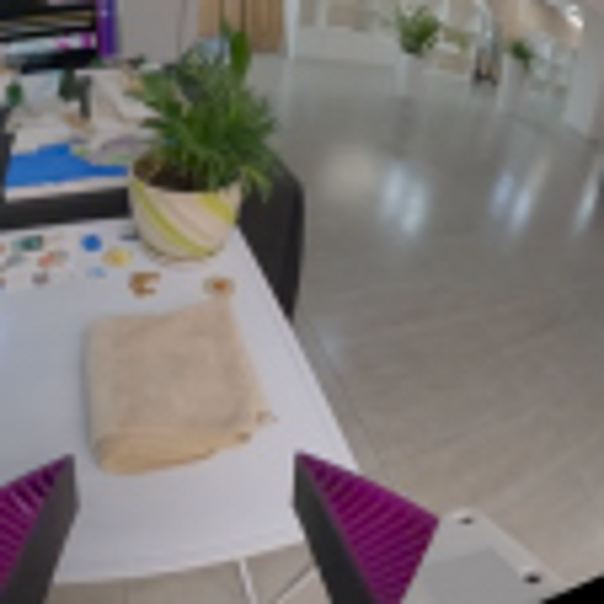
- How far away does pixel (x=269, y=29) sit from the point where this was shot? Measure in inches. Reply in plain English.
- The distance from the camera to pixel (x=269, y=29) is 207.9 in.
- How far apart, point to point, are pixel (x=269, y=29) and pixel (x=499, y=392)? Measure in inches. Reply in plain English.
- Straight-line distance, pixel (x=269, y=29) to pixel (x=499, y=392): 208.0 in.
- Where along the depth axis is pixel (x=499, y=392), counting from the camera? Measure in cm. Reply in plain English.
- The camera sees pixel (x=499, y=392) at a depth of 182.8 cm.
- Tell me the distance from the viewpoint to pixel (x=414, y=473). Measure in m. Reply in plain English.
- The distance from the camera to pixel (x=414, y=473) is 1.491 m.
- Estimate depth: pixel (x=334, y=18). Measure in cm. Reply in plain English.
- Along the camera's viewing axis, pixel (x=334, y=18) is 525.7 cm out.
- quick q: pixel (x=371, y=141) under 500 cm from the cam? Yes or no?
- yes
